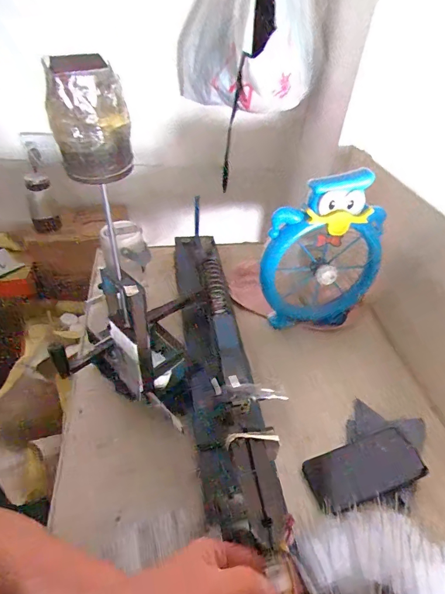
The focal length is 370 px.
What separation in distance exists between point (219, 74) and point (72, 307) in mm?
803

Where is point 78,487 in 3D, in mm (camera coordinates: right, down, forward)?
(-200, 264, 509)

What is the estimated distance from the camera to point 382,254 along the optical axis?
2.310 feet

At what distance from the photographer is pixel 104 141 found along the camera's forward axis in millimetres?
293

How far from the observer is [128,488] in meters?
0.52

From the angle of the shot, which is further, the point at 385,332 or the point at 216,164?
the point at 216,164

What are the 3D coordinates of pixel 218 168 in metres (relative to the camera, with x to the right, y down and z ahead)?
(-0.014, -0.444, 1.265)

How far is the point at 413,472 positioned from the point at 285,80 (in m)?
0.83

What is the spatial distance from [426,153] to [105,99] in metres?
1.36

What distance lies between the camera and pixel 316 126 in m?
1.16

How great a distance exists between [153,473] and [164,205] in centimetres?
104.5

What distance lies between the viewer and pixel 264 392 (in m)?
0.44

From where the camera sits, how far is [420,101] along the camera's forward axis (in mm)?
1123

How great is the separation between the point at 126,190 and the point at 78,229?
0.21 m

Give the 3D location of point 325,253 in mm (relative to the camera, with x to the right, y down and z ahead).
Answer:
(198, -83, 705)

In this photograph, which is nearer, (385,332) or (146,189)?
(385,332)

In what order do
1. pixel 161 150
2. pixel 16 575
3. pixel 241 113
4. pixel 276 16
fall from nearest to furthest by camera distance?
pixel 16 575, pixel 276 16, pixel 241 113, pixel 161 150

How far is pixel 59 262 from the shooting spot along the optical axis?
1.23m

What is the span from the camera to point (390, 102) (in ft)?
3.37

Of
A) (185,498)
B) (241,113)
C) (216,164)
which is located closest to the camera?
(185,498)

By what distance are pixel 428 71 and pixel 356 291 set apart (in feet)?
2.42

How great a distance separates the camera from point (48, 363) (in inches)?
27.43

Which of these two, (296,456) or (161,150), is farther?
(161,150)
